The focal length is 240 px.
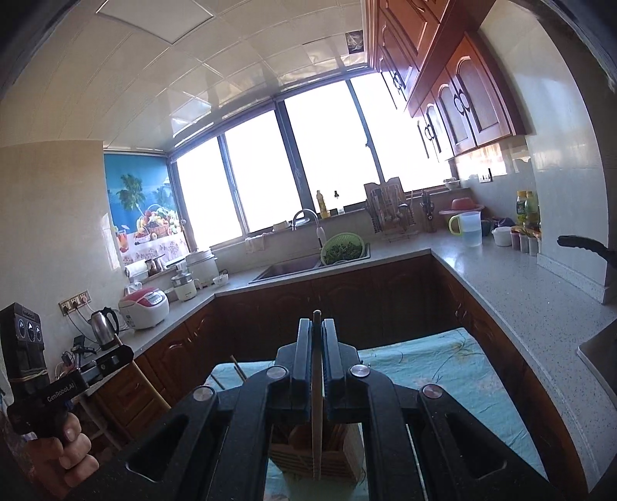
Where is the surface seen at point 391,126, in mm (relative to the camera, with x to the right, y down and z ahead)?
(669, -1172, 1708)

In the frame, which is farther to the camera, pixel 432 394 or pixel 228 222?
pixel 228 222

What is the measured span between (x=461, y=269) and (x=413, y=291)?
1.722 ft

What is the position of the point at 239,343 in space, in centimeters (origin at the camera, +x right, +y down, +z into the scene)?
(-55.2, 59.9, 166.0)

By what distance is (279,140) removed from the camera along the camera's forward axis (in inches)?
75.86

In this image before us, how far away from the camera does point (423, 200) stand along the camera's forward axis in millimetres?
1567

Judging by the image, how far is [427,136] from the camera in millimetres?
1393

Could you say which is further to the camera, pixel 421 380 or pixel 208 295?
pixel 208 295

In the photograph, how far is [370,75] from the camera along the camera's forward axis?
1.58m

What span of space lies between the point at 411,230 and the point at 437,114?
0.87 metres

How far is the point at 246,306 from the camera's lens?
1.55 meters

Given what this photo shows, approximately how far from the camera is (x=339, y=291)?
1.40m

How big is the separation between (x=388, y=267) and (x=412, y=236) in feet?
1.40

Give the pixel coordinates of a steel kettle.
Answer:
(104,327)

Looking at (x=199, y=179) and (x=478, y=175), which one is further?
(x=199, y=179)

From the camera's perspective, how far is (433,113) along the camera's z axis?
1127mm

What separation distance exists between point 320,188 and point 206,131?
4.423ft

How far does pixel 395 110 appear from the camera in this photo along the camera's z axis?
5.412ft

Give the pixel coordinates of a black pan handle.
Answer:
(582,244)
